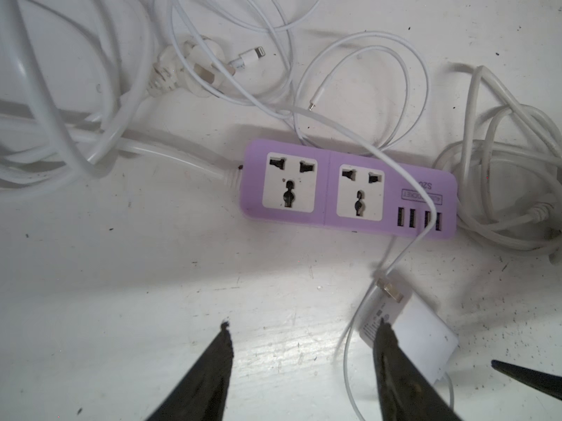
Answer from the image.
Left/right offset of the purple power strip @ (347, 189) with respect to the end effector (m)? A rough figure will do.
Right by 0.03m.
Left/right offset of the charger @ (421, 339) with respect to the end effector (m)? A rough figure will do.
Right by 0.09m.
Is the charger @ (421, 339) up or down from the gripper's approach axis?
Down.
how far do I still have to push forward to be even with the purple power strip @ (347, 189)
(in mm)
89mm.
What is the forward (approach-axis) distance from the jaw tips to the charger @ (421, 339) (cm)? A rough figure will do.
5cm.
